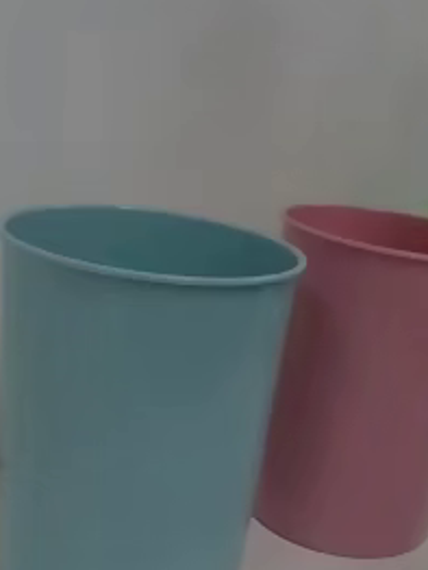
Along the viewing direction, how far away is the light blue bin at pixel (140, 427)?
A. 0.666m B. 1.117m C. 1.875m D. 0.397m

D

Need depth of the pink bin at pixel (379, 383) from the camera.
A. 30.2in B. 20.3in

B

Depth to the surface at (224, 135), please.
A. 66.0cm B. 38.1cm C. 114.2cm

A

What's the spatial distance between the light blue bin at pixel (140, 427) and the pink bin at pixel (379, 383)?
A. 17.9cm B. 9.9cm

A

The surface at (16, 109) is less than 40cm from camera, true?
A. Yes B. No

B

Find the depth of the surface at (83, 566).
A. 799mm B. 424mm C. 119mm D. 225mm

B

